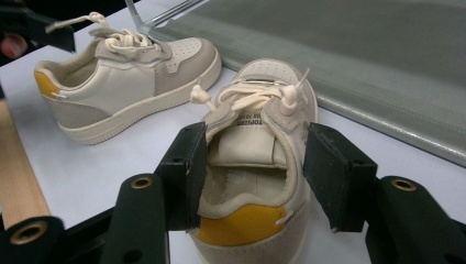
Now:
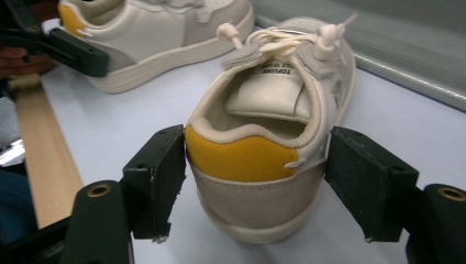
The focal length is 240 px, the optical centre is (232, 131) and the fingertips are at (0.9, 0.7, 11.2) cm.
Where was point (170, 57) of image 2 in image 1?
[144, 106]
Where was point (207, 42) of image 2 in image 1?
[177, 89]
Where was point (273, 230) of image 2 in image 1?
out of view
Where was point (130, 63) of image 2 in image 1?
[105, 116]
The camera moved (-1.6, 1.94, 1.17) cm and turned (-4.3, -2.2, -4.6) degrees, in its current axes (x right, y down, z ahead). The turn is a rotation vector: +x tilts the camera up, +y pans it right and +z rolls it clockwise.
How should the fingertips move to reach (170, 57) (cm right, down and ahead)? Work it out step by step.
Same point in image 1: (144, 106)
Lens distortion: small
Without the rotation = (144, 106) rotated by (4.3, 2.2, 4.6) degrees = (156, 81)
Disparity in y = 81 − 57 = 24 px
Pixels from centre = 81 − 131 = -50 px
Depth = (focal length × move down − pixels from centre × move ahead) / disparity = (240 × 1.94 − (-50) × 1.17) / 24 = (465.6 − (-58.5)) / 24 = 524.1 / 24 = 21.8 cm
Right of the camera = (x − centre x) × depth / focal length = (170 − 232) × 21.8 / 240 = -5.6 cm
Down from the camera = (y − centre y) × depth / focal length = (57 − 131) × 21.8 / 240 = -6.7 cm
Offset = (right, down, depth) − fingertips = (-5.6, -6.7, 21.8) − (0.9, 0.7, 11.2) = (-6.5, -7.4, 10.6) cm
Would closing now pinch that exact spot? no
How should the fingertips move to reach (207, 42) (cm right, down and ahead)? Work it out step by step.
Same point in image 1: (177, 89)
Lens distortion: small
Without the rotation = (177, 89) rotated by (4.3, 2.2, 4.6) degrees = (190, 67)
Disparity in y = 67 − 42 = 25 px
Pixels from centre = 67 − 131 = -64 px
Depth = (focal length × move down − pixels from centre × move ahead) / disparity = (240 × 1.94 − (-64) × 1.17) / 25 = (465.6 − (-74.88)) / 25 = 540.48 / 25 = 21.6 cm
Right of the camera = (x − centre x) × depth / focal length = (207 − 232) × 21.6 / 240 = -2.2 cm
Down from the camera = (y − centre y) × depth / focal length = (42 − 131) × 21.6 / 240 = -8.0 cm
Offset = (right, down, depth) − fingertips = (-2.2, -8.0, 21.6) − (0.9, 0.7, 11.2) = (-3.1, -8.7, 10.4) cm
Would closing now pinch that exact spot? no
